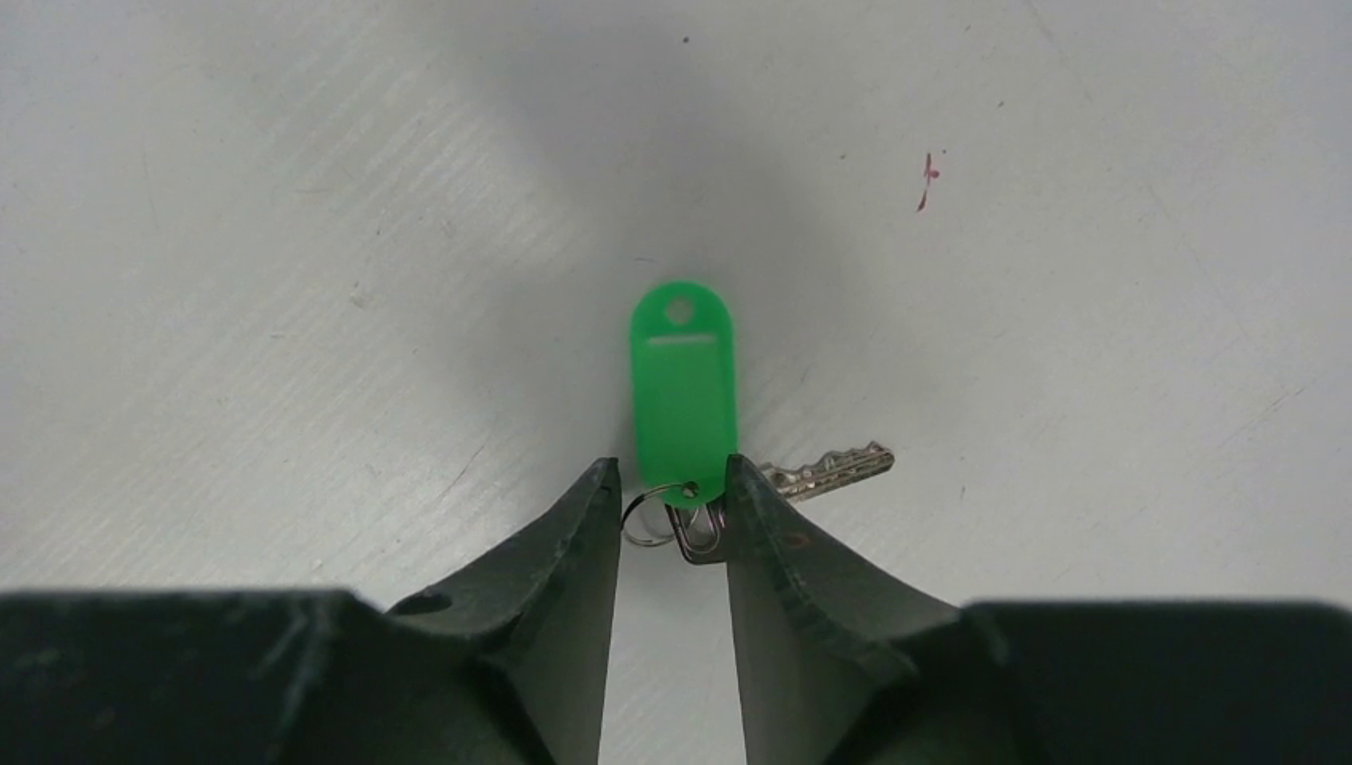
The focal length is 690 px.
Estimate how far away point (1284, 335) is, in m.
0.165
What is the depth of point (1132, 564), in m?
0.176
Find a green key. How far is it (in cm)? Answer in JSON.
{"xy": [683, 322], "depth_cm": 14.5}
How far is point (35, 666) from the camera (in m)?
0.031
